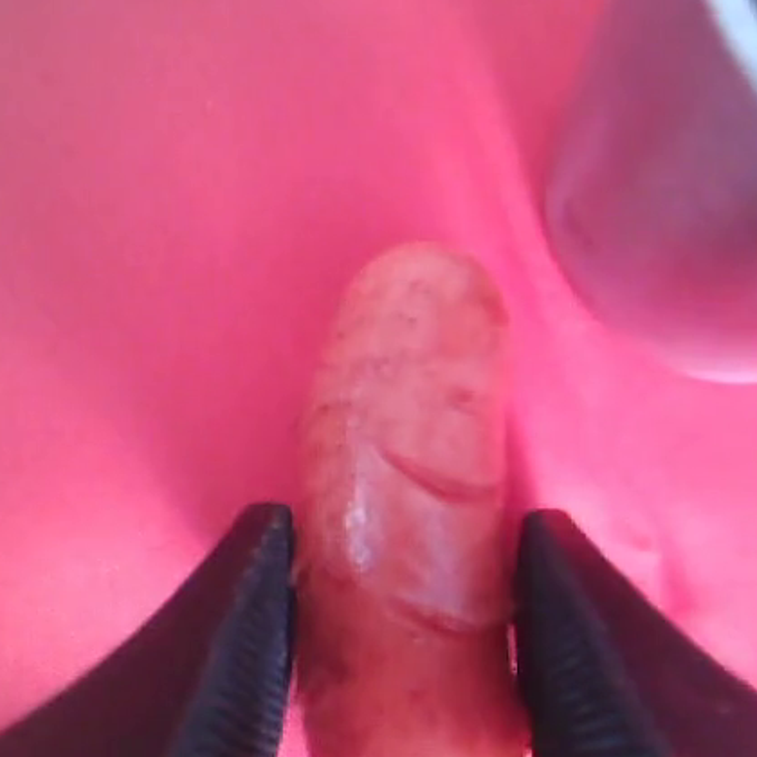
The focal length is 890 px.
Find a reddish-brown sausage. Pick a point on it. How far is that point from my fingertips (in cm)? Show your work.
Where the fingertips would meet: at (413, 575), depth ≈ 12.0 cm
Reddish-brown sausage: at (411, 707), depth ≈ 9.6 cm
Ahead = object depth − fingertip depth = 9.6 − 12.0 = -2.4 cm
Right of the fingertips ≈ 0.0 cm
Down from the fingertips ≈ 0.7 cm
Straight-line distance = √(ahead² + right² + down²) = √((-2.4)² + 0.0² + 0.7²) = 2.5 cm
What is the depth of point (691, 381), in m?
0.134
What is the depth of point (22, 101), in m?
0.135
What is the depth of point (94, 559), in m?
0.125
